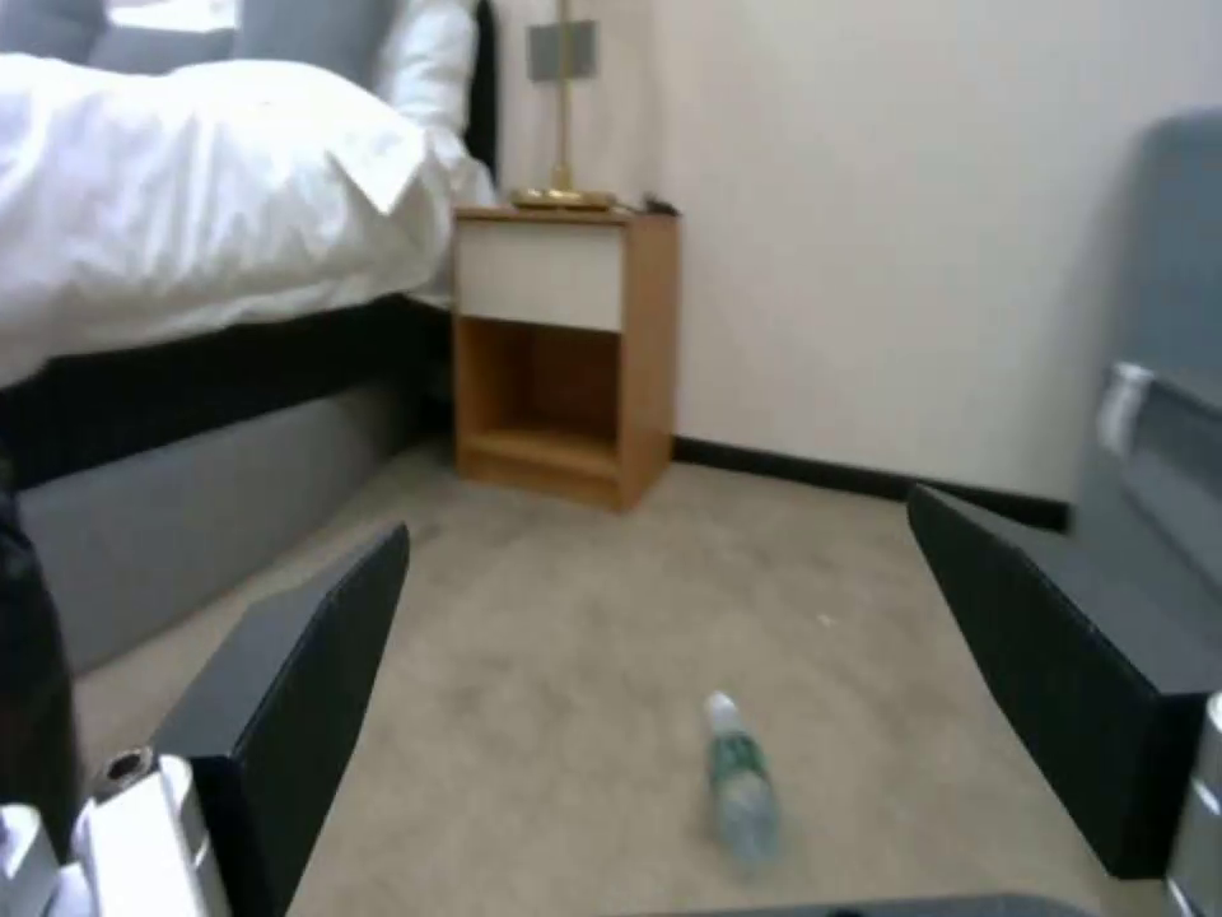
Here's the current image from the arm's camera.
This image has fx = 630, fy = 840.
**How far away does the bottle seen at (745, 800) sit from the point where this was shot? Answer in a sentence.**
Along the camera's viewing axis, the bottle seen at (745, 800) is 56.4 cm out.

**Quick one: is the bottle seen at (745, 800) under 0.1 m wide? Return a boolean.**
true

